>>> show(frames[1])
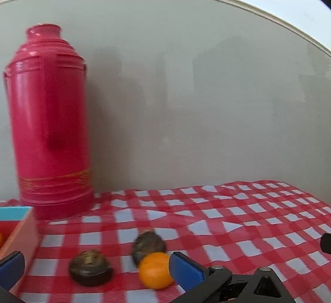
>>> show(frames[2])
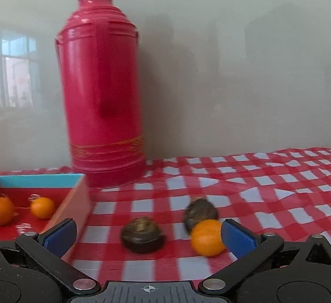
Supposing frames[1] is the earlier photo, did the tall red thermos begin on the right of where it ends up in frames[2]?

no

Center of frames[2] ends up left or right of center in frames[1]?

left

